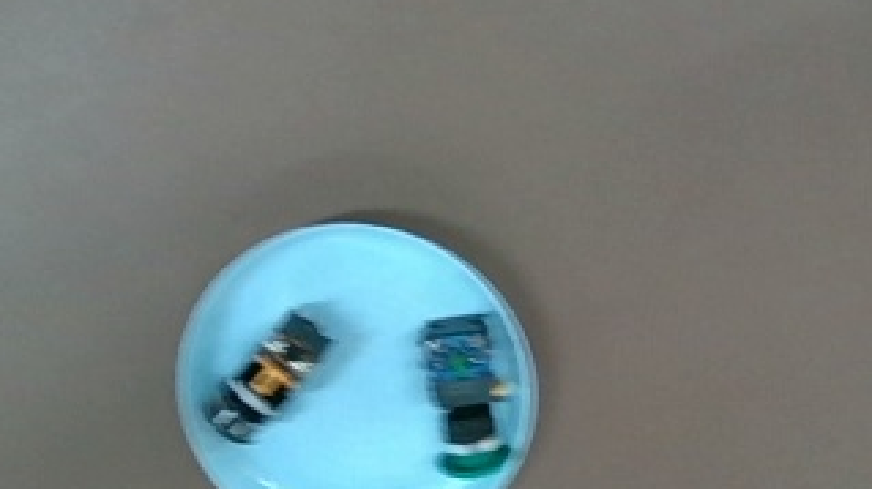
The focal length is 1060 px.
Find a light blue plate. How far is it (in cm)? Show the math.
Location: (345, 479)
Edge pixels: (179, 389), (534, 389)
Size in the image = 534 - 179 = 355 px
Physical size ≈ 18.8 cm
Distance = focal length * physical size / size in the image = 1060 * 18.8 / 355 = 56.1 cm
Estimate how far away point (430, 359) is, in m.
0.54
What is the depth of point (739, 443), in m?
0.56
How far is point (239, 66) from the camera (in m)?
0.55
